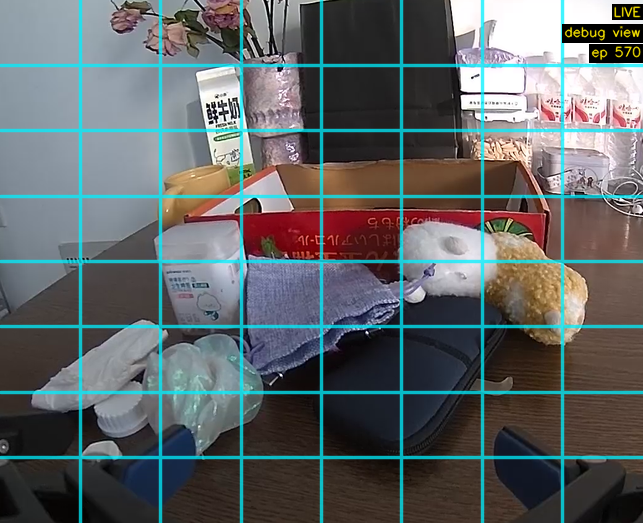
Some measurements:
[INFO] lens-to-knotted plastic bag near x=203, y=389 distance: 22.1 cm.
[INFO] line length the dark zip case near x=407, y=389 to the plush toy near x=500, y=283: 11.0 cm.
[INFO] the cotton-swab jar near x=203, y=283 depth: 33.5 cm.
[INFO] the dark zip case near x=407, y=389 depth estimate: 23.0 cm.
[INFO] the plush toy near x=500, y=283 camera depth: 29.2 cm.
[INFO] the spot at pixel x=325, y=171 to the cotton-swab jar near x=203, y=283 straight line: 31.7 cm.
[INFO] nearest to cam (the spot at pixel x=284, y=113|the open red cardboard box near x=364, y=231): The open red cardboard box near x=364, y=231.
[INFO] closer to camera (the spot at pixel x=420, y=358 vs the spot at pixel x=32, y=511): The spot at pixel x=32, y=511.
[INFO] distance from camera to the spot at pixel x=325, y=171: 60.6 cm.
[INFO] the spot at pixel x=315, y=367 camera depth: 30.2 cm.
